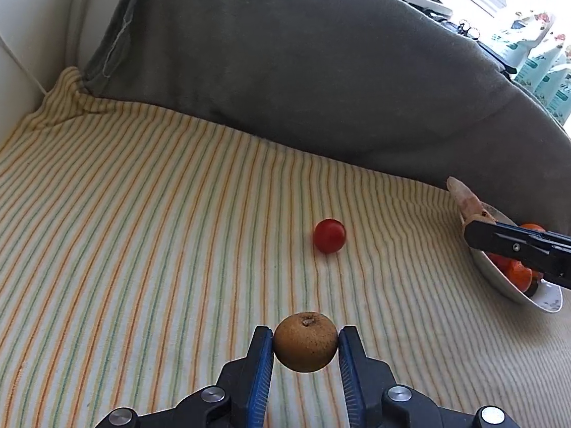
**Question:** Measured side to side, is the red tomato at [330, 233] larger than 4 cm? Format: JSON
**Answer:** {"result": false}

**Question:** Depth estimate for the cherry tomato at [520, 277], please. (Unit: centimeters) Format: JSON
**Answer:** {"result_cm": 26}

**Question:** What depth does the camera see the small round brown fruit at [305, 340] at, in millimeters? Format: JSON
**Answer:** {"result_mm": 107}

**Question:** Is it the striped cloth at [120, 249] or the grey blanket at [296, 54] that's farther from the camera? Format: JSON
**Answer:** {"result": "grey blanket"}

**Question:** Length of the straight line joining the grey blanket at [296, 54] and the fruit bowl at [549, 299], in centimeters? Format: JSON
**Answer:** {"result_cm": 38}

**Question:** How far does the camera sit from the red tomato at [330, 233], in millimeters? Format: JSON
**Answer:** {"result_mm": 222}

